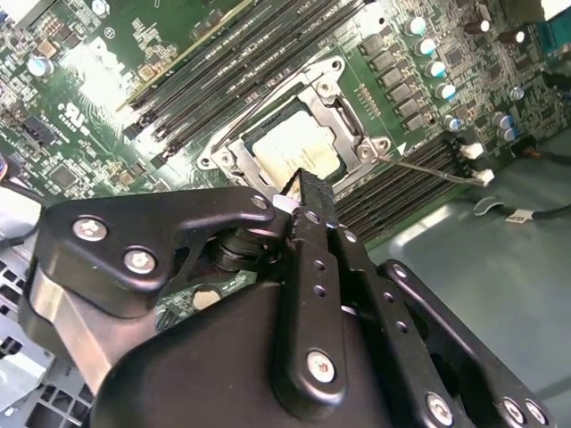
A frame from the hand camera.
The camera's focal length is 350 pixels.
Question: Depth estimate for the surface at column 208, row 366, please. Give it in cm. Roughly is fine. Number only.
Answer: 6

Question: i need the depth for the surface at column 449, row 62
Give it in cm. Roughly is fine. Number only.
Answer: 20

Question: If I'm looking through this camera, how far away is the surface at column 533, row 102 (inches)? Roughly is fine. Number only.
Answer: 9

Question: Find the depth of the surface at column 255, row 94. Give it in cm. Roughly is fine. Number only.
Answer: 20

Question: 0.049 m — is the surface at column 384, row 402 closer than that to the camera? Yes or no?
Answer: No.

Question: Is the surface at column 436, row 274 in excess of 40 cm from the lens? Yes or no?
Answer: No.

